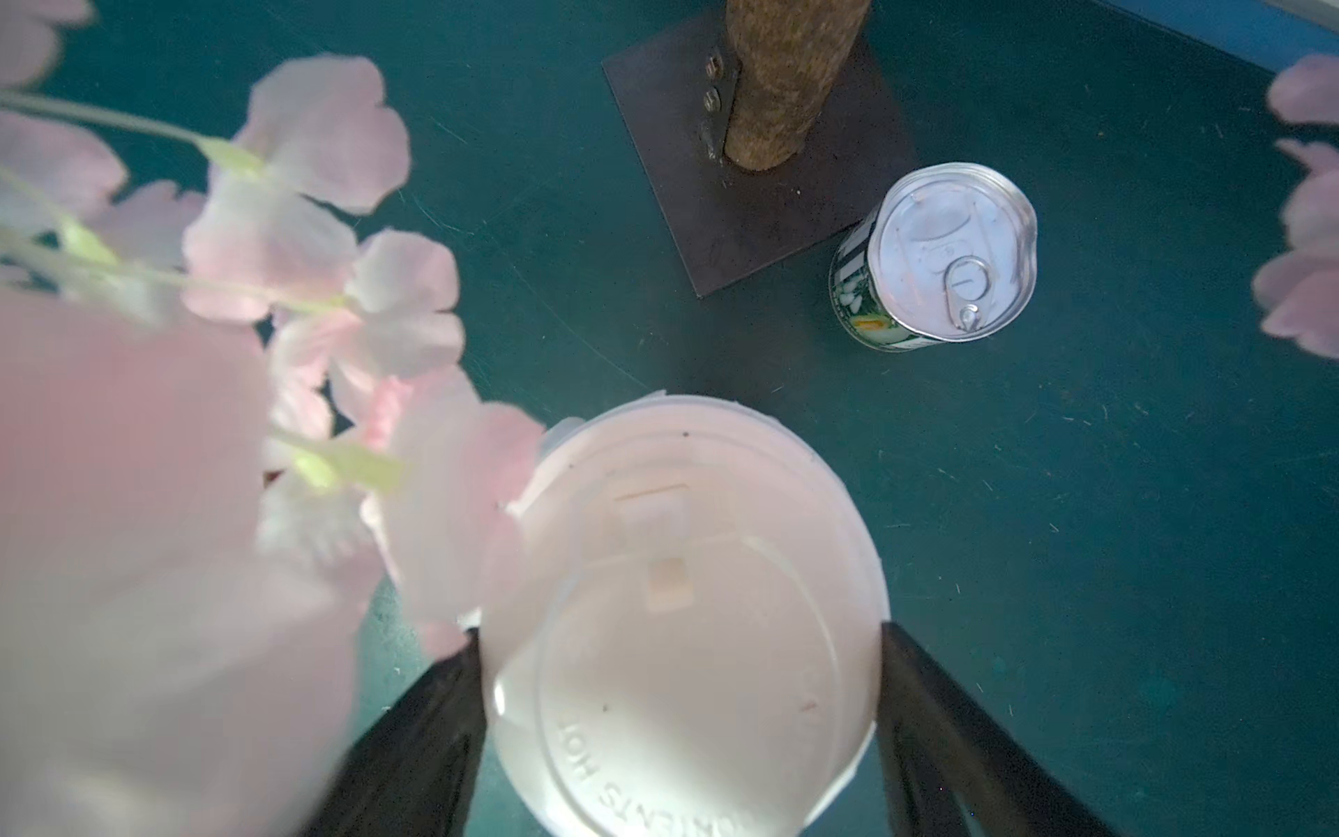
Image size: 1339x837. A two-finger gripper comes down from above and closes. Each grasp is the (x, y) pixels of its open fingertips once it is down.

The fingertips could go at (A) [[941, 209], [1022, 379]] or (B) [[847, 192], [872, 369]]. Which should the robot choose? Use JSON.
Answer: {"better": "B", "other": "finger_hits_object"}

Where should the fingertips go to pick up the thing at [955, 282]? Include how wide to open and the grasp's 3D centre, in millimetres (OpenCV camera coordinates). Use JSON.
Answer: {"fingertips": [[872, 192], [960, 356]], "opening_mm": 90, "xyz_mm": [127, -62, 239]}

